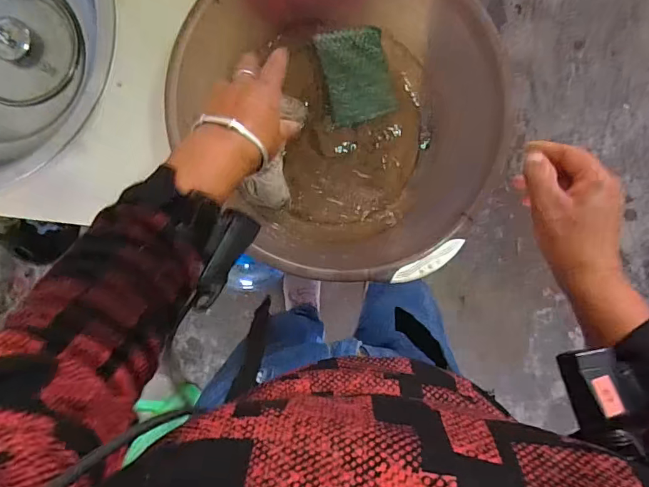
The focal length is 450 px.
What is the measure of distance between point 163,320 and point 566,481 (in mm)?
246

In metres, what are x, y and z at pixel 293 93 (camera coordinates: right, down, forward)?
(-0.038, -0.187, 0.563)

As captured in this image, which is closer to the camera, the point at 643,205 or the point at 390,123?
the point at 390,123

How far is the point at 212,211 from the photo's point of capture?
0.338 m

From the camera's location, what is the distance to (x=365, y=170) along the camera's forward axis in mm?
574

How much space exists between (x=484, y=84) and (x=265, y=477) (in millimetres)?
437

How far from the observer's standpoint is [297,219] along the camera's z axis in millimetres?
560

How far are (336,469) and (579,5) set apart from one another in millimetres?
1466

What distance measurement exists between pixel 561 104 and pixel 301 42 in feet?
3.170

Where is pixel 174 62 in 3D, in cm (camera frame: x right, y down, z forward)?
(-14.4, -17.5, 43.5)

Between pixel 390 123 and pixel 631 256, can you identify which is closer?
pixel 390 123

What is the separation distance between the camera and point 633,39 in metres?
1.258

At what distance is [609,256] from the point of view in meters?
0.337

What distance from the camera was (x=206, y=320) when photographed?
1219 mm

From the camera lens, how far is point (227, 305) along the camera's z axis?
1229 mm

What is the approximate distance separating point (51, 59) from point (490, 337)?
1.161 m

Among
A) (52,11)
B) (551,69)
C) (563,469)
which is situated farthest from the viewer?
(551,69)

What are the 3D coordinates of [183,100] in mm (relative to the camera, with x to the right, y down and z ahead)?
(-138, -140, 441)

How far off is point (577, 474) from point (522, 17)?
1323mm

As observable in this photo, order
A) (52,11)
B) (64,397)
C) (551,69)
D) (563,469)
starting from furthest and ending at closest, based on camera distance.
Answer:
1. (551,69)
2. (52,11)
3. (64,397)
4. (563,469)

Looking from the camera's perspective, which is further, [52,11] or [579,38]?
[579,38]

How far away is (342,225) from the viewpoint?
56.4 cm

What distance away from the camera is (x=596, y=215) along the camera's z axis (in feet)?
1.125
